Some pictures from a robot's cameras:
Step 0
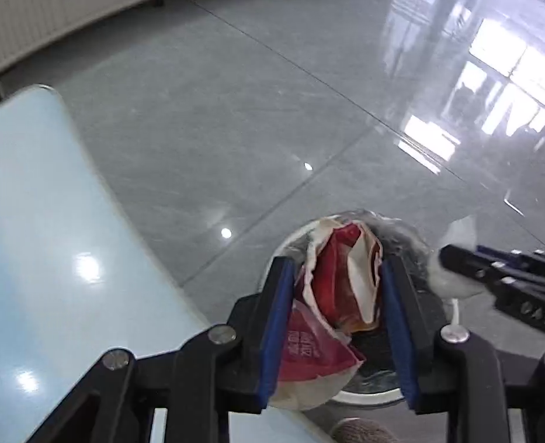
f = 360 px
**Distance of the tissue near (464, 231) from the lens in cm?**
23.2cm

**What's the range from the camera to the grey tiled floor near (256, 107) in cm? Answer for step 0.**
95.1cm

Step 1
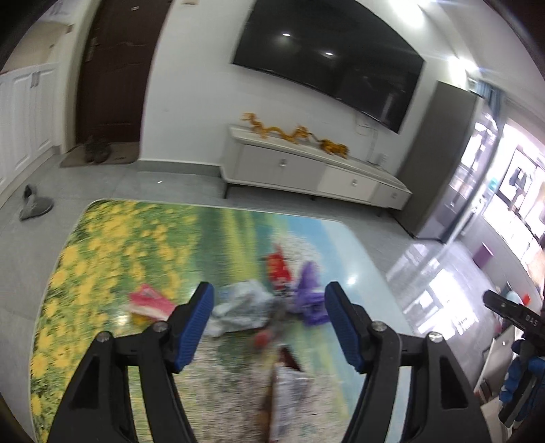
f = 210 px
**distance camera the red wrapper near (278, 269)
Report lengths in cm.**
28.3cm

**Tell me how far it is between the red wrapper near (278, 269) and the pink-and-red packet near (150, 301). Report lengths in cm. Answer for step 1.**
17.0cm

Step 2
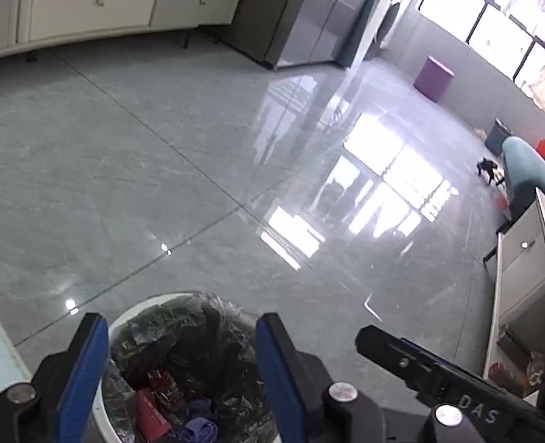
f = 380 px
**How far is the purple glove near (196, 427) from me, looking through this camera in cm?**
45.0cm

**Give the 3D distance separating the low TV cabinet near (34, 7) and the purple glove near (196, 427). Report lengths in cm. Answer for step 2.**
126.4cm

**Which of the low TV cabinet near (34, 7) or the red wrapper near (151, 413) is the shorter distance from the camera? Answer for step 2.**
the red wrapper

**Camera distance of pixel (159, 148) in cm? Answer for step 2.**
107.3cm

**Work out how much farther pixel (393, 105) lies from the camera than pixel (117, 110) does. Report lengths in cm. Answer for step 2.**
141.5cm

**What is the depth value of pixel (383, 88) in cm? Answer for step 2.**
276.4cm

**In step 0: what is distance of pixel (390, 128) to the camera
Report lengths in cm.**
95.2cm

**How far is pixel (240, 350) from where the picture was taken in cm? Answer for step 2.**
45.9cm

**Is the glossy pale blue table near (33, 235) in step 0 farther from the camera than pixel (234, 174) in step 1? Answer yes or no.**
no

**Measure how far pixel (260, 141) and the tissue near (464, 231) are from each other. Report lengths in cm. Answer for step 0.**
71.0cm

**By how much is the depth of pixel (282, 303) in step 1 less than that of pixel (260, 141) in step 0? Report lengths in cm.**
64.8cm

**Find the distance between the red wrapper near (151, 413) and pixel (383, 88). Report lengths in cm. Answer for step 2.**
286.6cm

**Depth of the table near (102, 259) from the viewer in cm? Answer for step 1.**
22.5cm

